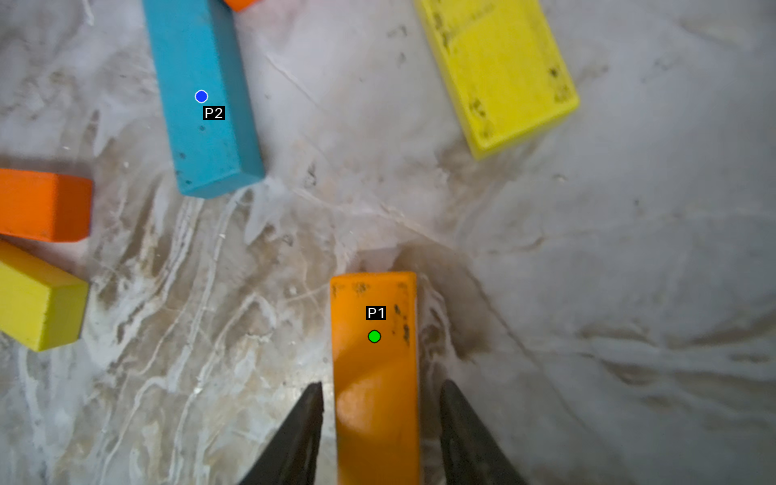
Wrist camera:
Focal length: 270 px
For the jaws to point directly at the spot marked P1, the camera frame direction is up.
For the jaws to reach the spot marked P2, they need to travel 6.8 centimeters to the left, 8.8 centimeters up and 4.9 centimeters forward.
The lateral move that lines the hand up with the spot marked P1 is 0.3 centimeters to the left.
